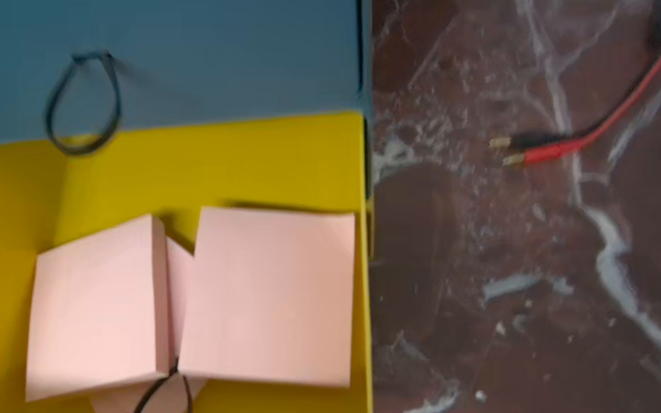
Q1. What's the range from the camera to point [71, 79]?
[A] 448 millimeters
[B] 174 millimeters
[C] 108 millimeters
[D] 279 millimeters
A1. [B]

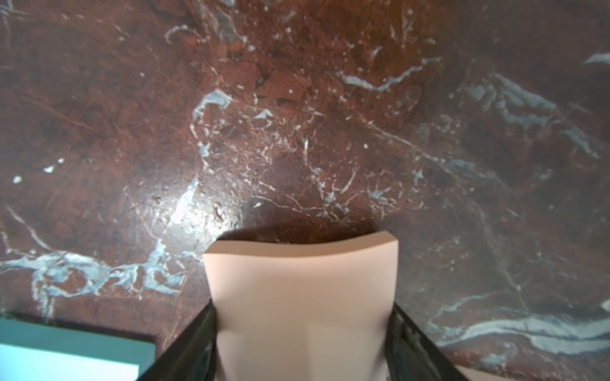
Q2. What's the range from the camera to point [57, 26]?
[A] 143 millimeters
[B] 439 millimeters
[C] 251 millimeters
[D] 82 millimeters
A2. [D]

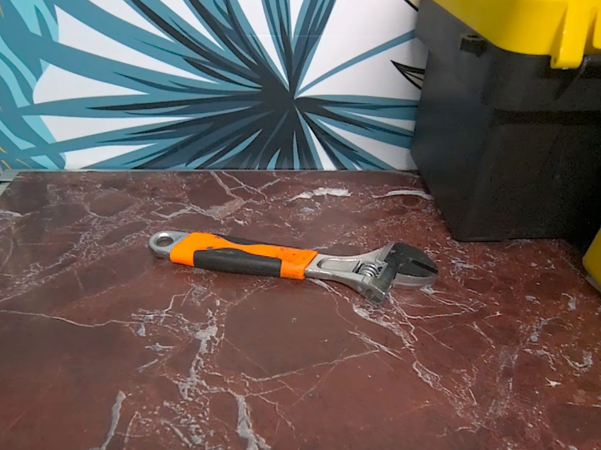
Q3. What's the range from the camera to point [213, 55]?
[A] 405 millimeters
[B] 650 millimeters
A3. [A]

